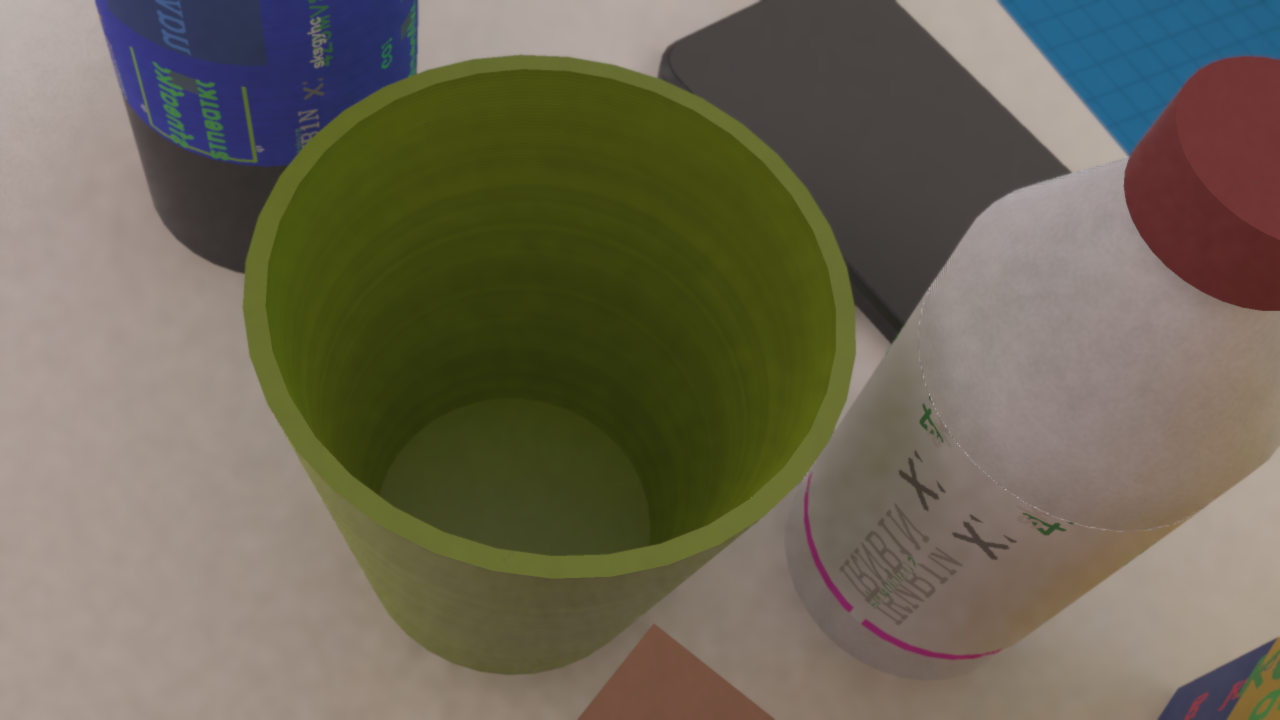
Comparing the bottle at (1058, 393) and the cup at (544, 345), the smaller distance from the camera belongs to the bottle.
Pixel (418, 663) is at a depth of 24.5 centimetres.
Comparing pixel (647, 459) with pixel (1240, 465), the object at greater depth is pixel (647, 459).
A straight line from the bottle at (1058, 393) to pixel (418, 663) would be 13.3 centimetres long.
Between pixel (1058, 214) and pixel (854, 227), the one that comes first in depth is pixel (1058, 214).
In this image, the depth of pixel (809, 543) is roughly 25.2 centimetres.
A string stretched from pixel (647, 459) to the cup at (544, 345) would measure 3.2 centimetres.
